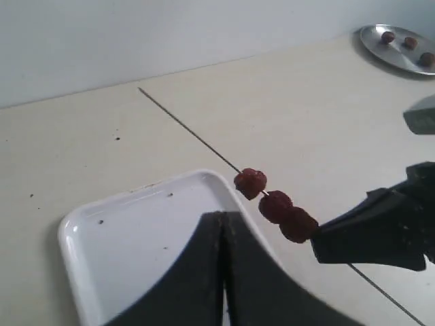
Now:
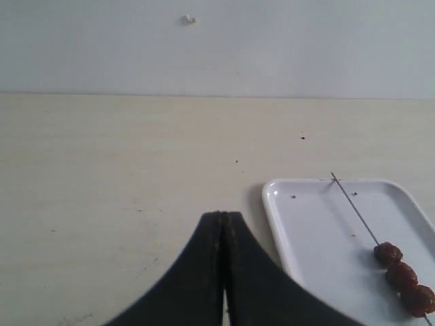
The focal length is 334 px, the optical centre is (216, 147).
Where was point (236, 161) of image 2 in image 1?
[31, 196]
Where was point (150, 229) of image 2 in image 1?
out of view
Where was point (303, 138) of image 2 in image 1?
[118, 138]
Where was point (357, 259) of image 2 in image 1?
hidden
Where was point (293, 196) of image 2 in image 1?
[101, 221]
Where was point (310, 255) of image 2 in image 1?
[115, 293]
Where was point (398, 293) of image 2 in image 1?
hidden
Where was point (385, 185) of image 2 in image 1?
[200, 175]
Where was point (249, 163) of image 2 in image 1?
[48, 192]
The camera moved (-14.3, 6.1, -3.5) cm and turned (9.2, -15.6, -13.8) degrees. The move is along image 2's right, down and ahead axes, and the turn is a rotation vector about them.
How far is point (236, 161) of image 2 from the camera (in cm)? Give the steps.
Match in image 1: (31, 196)
Lens distortion: small
Corrected for the turn = (31, 196) rotated by (-9.2, 15.6, 13.8) degrees = (121, 212)
Shift in x = 121 - 236 = -115 px
Pixels from centre = 121 - 216 = -95 px
Depth = (focal length * move right - pixels from centre * move ahead) / shift = (334 * (-14.3) - (-95) * (-3.5)) / (-115) = (-4776.2 - 332.5) / (-115) = -5108.7 / (-115) = 44.4 cm
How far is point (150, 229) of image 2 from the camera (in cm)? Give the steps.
Match in image 1: out of view, so can't triangulate
Depth by eye: about 34.9 cm
